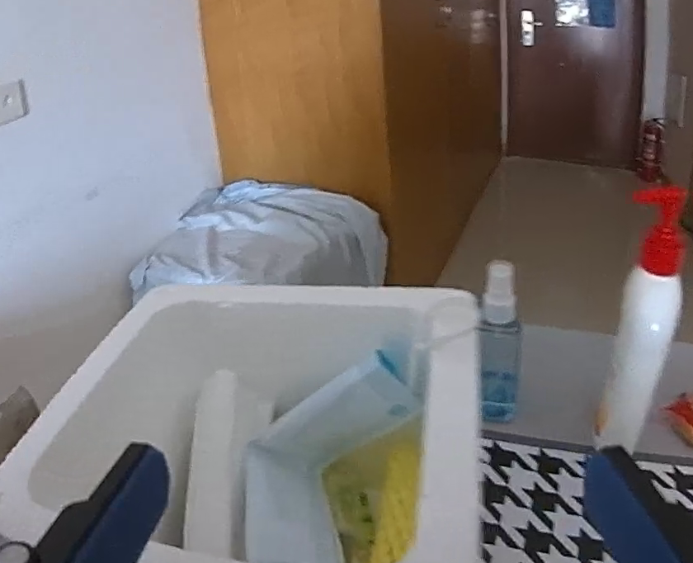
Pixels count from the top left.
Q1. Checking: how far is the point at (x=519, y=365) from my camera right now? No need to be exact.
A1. About 37 cm from the camera.

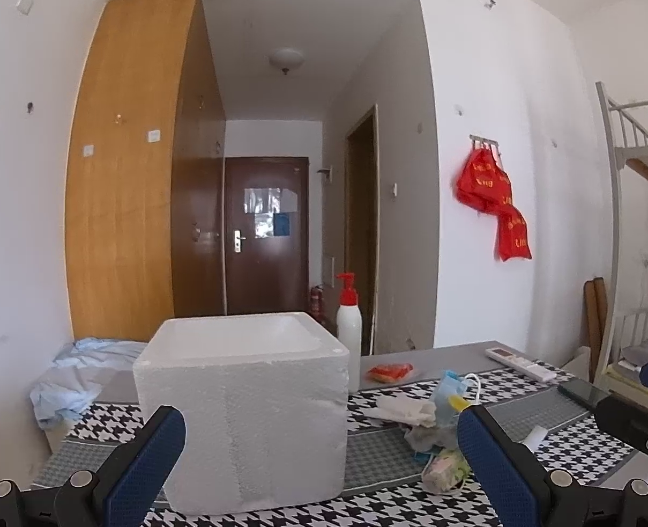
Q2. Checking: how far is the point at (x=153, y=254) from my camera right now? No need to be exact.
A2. About 138 cm from the camera.

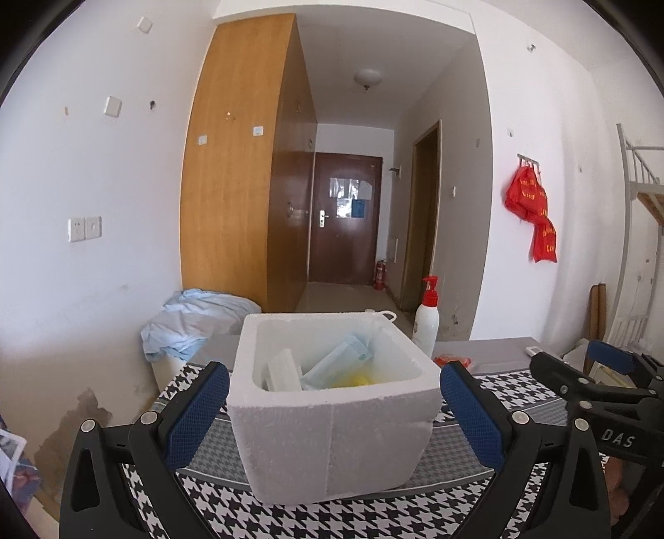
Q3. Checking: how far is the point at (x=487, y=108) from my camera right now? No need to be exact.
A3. About 107 cm from the camera.

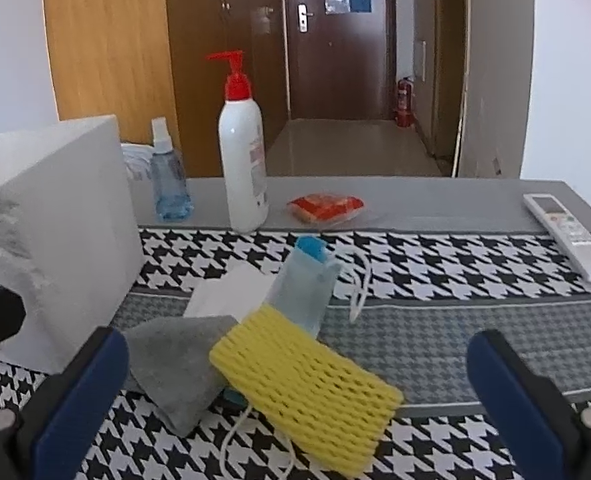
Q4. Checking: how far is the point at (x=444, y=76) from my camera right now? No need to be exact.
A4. About 249 cm from the camera.

